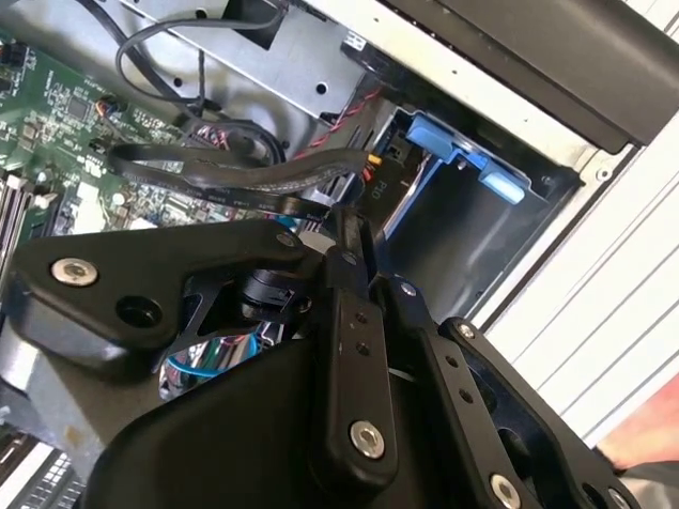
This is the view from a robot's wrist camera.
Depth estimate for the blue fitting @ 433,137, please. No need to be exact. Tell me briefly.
Roughly 15 centimeters from the viewpoint.

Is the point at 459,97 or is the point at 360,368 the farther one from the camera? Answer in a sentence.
It's the point at 459,97.

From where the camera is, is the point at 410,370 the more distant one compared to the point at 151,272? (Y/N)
Y

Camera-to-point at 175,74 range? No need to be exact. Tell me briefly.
About 28 centimeters from the camera.

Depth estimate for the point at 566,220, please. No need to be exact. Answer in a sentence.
It's roughly 15 centimeters from the lens.

